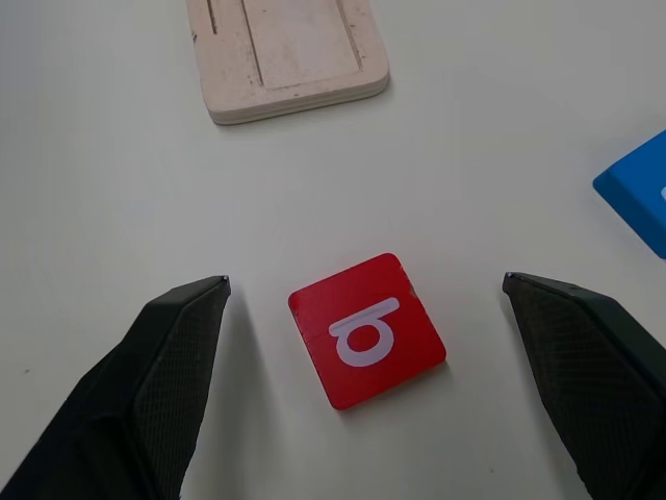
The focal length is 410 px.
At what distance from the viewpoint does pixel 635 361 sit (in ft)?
0.200

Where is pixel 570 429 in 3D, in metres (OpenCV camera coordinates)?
(0.045, 0.034, 0.075)

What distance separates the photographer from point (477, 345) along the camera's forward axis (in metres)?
0.106

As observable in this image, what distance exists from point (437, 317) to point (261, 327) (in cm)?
4.7

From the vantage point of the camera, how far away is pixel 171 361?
0.220 feet

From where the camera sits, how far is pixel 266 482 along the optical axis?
96 millimetres

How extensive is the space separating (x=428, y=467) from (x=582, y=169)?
99 millimetres

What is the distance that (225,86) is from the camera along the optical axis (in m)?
0.126

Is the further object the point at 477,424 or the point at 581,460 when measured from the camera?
the point at 477,424

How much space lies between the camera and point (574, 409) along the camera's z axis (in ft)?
0.241

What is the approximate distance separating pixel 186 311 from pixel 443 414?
6.7 centimetres

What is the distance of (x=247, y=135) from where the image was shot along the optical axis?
5.09 inches

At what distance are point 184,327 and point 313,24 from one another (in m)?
0.111

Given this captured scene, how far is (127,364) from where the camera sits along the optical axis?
6.2 cm

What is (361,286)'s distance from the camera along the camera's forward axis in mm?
101

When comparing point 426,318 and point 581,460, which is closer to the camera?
point 581,460

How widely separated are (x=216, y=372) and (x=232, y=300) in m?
0.019

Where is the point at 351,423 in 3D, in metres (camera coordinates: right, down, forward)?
(0.006, 0.043, 0.100)

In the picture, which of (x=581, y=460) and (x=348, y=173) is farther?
(x=348, y=173)

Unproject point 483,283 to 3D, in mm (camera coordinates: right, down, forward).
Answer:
(43, 10, 112)

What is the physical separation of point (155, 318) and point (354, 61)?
0.102 meters
